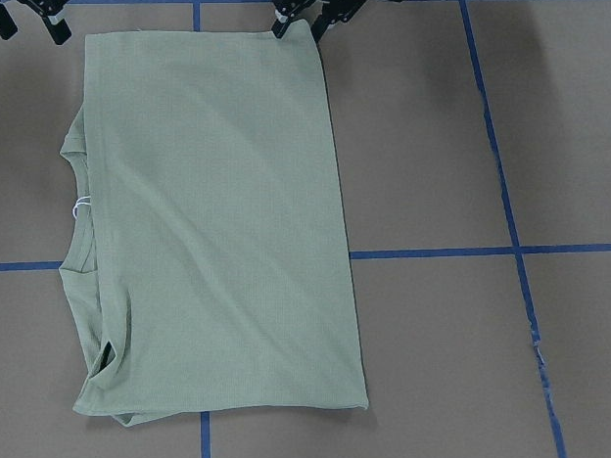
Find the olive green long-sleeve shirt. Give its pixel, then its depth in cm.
(207, 258), 80.8 cm
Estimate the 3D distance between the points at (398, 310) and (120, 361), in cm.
33.3
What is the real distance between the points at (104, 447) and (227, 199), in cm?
32.0
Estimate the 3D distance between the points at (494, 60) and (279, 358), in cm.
53.8
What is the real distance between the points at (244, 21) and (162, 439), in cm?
57.6
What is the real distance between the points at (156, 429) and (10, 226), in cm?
30.6
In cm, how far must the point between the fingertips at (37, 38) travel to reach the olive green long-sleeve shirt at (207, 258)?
32.3
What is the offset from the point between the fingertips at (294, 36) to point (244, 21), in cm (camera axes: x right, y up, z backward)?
-7.1, 2.9, -3.2
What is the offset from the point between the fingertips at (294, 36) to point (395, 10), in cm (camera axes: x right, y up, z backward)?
15.4, 5.0, -5.5
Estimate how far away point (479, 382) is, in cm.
78.4
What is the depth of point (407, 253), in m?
0.849
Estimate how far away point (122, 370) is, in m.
0.768
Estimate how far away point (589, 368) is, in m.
0.801
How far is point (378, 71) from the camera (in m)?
0.964
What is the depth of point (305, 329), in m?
0.781
